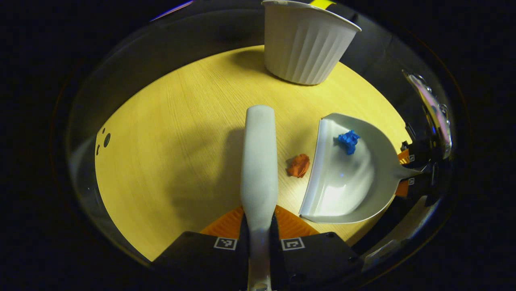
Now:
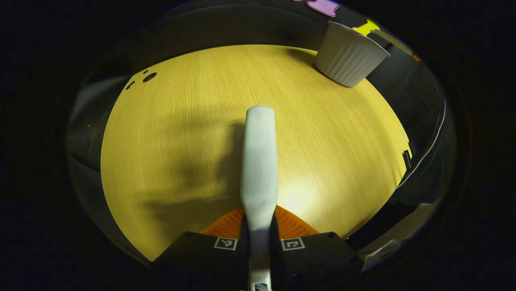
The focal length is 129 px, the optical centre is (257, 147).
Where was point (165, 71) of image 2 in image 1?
[120, 122]
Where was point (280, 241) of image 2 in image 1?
on the gripper
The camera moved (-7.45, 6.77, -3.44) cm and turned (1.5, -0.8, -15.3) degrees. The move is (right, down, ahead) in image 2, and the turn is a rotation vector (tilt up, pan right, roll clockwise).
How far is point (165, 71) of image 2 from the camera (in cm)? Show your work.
In image 1: (120, 122)
Lens distortion: too large to triangulate
Depth by eye ≈ 21.5 cm
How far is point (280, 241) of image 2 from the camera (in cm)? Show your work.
In image 1: it moves with the camera, so can't triangulate
Depth by eye ≈ 6.5 cm
